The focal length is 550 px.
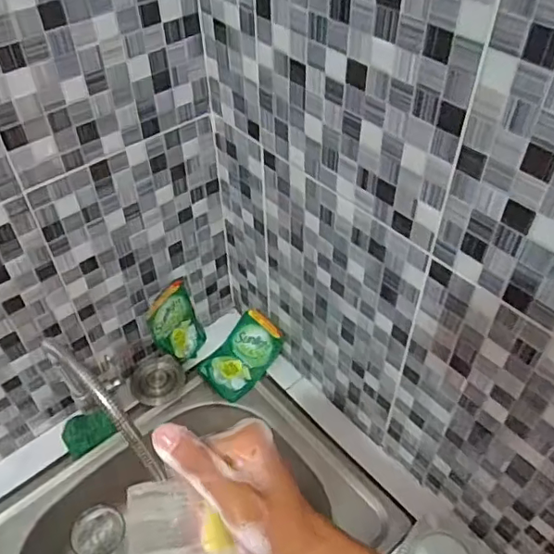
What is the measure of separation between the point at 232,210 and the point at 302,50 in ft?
1.026

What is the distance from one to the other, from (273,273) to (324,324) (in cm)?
10.7

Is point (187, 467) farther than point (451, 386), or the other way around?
point (451, 386)

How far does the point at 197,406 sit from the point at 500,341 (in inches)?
20.74

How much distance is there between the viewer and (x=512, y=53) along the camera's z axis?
35.7 cm

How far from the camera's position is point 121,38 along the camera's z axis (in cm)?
55.8

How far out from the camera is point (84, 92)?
1.848 feet

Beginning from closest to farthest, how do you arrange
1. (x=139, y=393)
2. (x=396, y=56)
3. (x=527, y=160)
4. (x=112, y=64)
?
(x=527, y=160)
(x=396, y=56)
(x=112, y=64)
(x=139, y=393)

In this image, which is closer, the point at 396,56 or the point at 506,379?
the point at 396,56

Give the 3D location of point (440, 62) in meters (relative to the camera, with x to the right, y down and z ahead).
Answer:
(0.120, -0.158, 0.402)

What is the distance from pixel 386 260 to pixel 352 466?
36.0cm

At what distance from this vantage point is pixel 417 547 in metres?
0.676

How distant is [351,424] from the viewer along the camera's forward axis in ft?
2.701

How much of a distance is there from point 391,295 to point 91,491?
0.512 meters

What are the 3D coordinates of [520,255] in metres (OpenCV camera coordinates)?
(0.193, -0.017, 0.435)

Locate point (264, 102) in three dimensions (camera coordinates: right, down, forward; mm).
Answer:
(-14, -189, 592)

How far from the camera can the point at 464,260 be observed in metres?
0.484

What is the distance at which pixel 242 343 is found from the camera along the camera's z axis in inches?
35.77

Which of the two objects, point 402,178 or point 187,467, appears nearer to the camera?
point 187,467

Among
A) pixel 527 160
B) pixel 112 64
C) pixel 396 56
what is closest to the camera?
pixel 527 160

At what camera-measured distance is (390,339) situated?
0.643m

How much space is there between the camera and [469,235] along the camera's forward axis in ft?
1.527

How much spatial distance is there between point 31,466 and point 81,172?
17.34 inches
